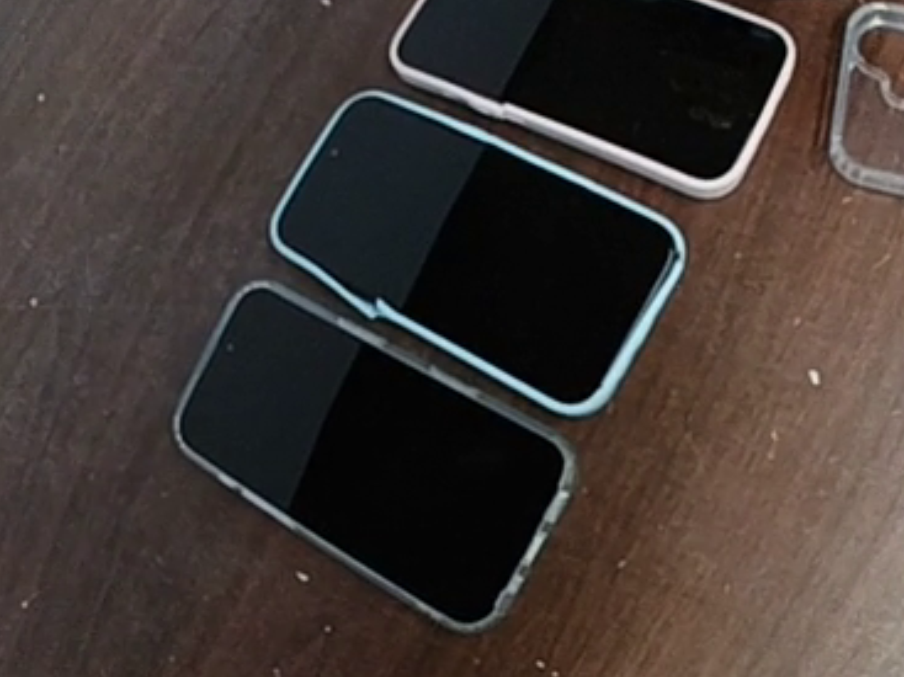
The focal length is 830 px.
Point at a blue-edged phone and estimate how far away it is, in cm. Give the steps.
Pixel: (503, 257)
Endpoints: (428, 341), (526, 151)
Size in the image = √((526 − 428)² + (341 − 151)²) = 214 px
Real size ≈ 7.7 cm
Depth = focal length × real size ÷ size in the image = 830 × 7.7 ÷ 214 = 29.9 cm
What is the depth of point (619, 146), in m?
0.29
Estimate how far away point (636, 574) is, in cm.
26.7
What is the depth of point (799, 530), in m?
0.26
